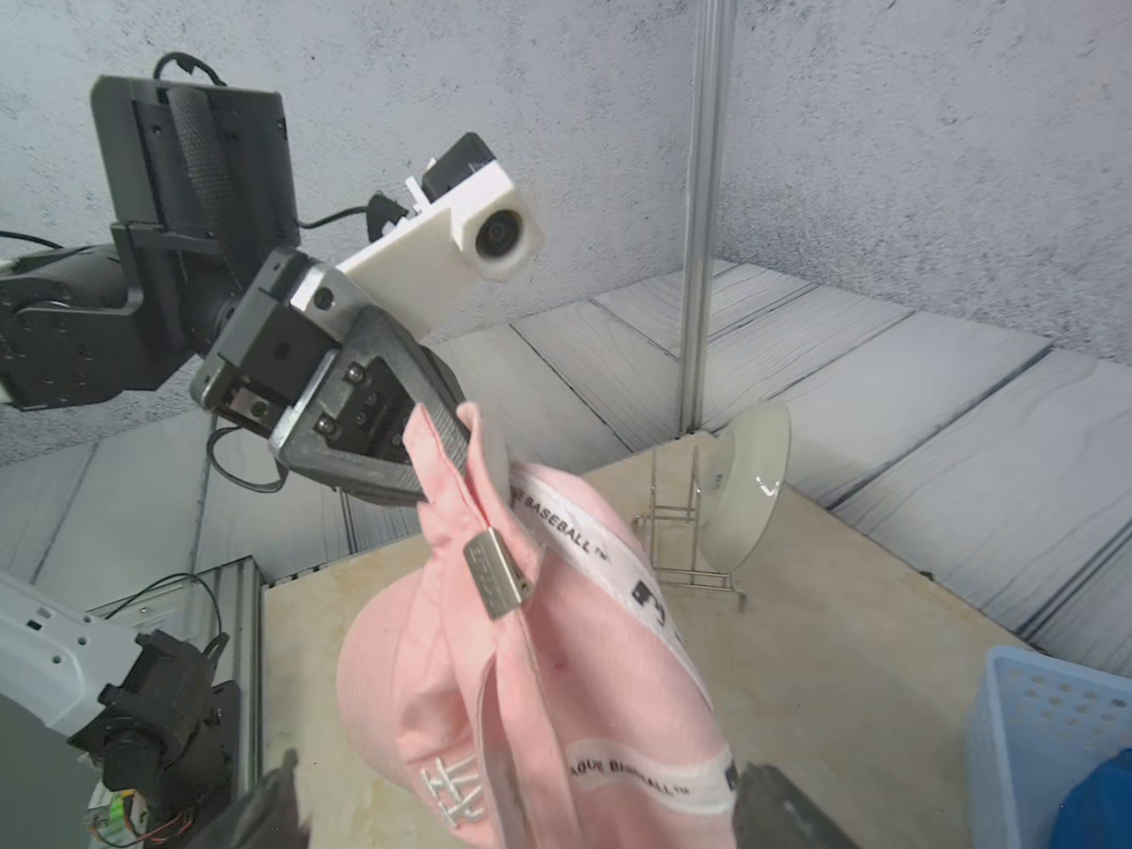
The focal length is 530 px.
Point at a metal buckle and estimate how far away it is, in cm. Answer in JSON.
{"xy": [497, 574], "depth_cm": 15.2}
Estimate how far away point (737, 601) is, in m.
0.563
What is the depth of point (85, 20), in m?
0.429
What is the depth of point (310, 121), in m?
0.519
